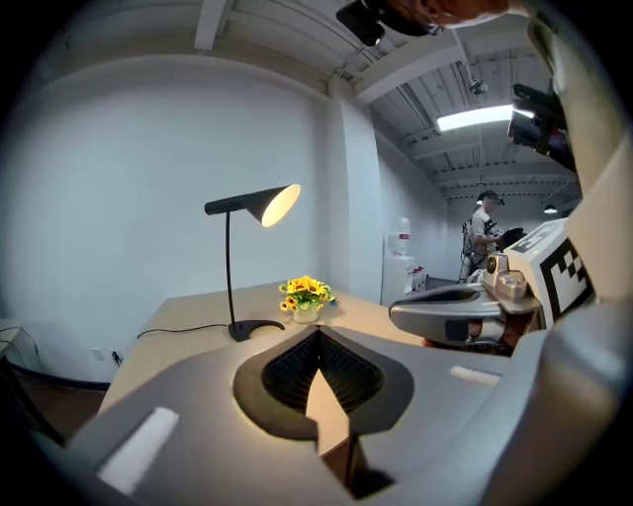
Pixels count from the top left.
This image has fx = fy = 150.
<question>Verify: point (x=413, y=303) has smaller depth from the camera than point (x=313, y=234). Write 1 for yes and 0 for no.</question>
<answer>1</answer>
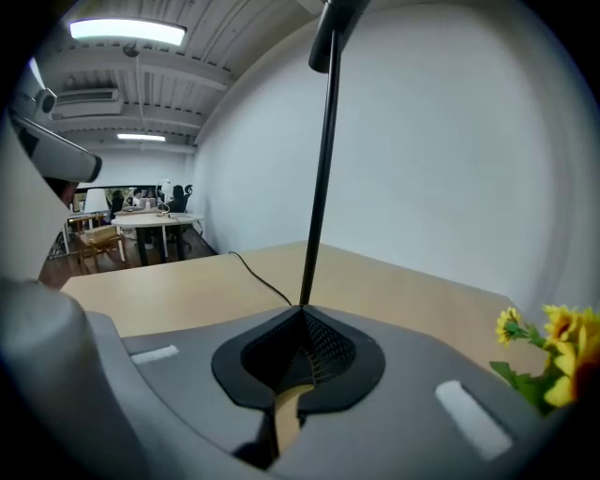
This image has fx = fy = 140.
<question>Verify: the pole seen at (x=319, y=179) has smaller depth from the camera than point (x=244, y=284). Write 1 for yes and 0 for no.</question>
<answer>1</answer>
